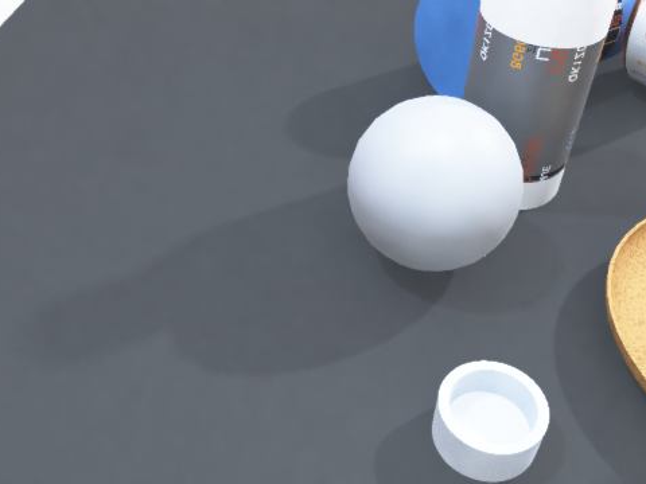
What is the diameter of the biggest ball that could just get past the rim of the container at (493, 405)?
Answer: 1.1 inches.
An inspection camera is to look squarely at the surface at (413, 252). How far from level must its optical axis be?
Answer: 13°.
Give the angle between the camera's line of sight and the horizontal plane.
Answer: 43°.
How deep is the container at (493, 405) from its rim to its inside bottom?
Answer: 0.5 inches.
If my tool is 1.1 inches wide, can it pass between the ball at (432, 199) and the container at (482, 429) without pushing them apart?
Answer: Yes.
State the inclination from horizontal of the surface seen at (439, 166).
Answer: 40°.
